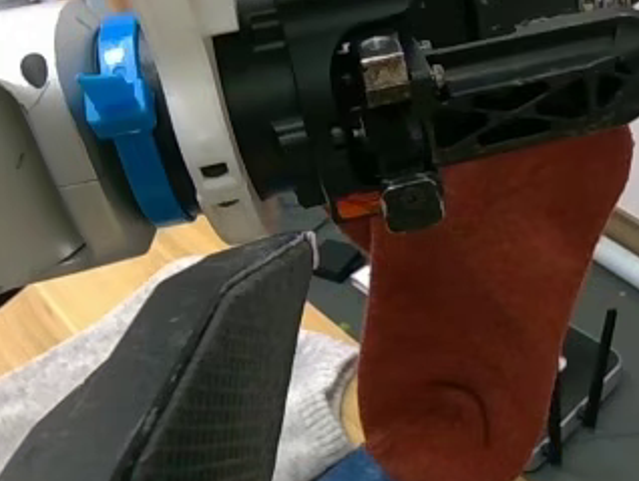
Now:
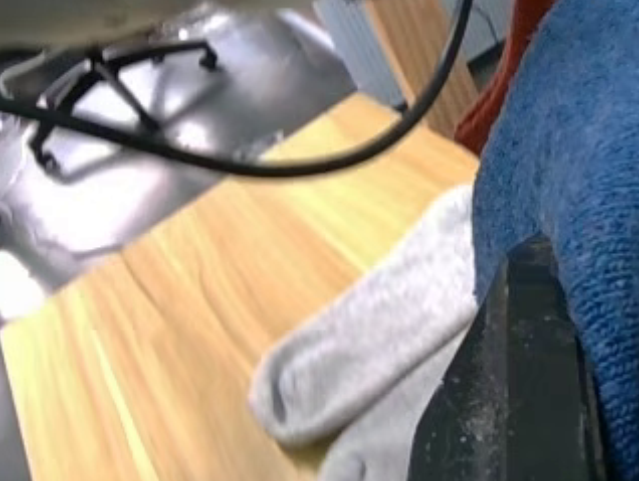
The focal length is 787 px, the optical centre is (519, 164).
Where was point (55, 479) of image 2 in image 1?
out of view
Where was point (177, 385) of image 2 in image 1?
out of view
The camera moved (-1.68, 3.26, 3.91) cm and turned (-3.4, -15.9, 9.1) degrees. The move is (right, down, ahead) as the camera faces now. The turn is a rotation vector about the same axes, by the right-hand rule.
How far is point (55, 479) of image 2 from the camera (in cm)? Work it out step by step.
Same point in image 1: out of view, so can't triangulate
Depth by eye ~ 39.4 cm
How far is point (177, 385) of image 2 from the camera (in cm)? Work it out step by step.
Same point in image 1: out of view, so can't triangulate
Depth by eye ~ 42.5 cm
